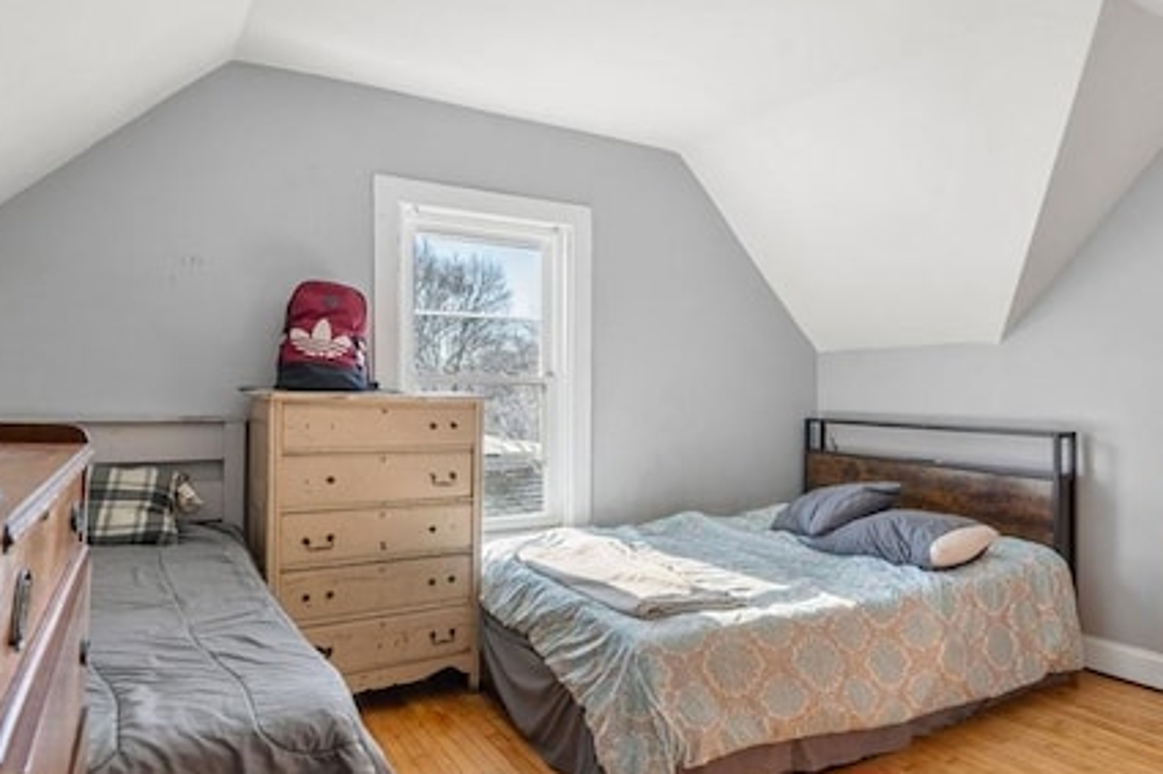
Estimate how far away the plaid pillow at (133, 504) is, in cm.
276.6
